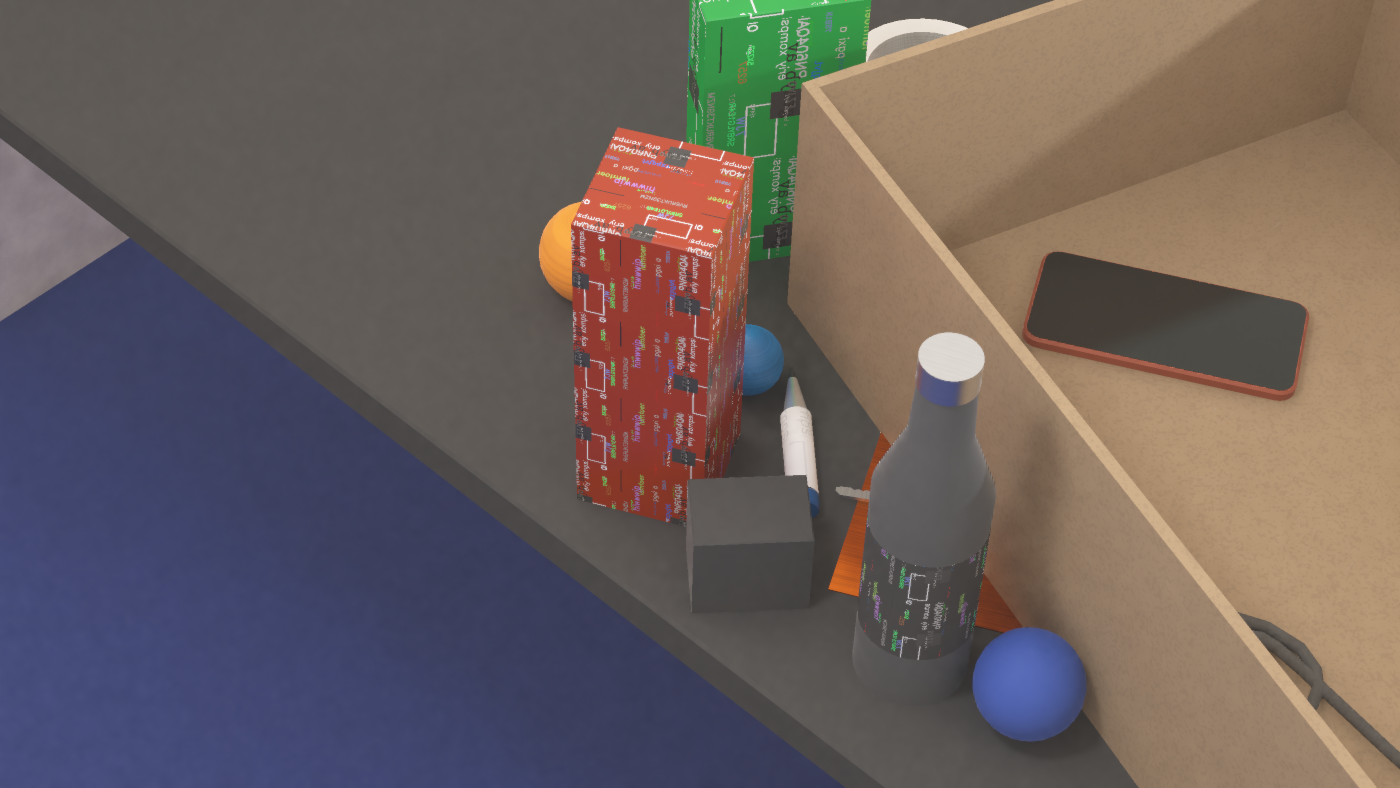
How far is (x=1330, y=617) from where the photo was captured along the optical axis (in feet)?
4.487

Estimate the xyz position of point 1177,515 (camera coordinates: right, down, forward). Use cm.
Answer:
(25.9, 6.6, 141.2)

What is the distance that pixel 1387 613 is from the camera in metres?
1.370

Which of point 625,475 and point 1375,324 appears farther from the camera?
point 1375,324

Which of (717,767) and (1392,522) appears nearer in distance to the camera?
(1392,522)

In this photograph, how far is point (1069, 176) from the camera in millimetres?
1547

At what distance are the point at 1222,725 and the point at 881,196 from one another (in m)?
0.329

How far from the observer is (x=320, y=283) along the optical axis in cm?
151.8

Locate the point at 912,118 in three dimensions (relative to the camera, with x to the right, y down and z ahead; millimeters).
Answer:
(118, -152, 1441)

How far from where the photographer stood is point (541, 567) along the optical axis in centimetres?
214.5

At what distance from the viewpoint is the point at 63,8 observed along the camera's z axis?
1.677 m

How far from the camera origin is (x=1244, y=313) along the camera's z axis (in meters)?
1.502

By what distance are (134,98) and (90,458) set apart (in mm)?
659

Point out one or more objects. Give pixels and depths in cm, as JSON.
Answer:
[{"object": "bottle", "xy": [927, 536], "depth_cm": 122.5}, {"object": "phone", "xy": [1167, 325], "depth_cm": 149.5}]

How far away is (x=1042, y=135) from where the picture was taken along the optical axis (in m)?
1.507

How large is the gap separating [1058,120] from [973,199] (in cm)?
6.7

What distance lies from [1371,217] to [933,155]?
291 mm

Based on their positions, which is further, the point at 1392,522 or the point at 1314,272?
the point at 1314,272
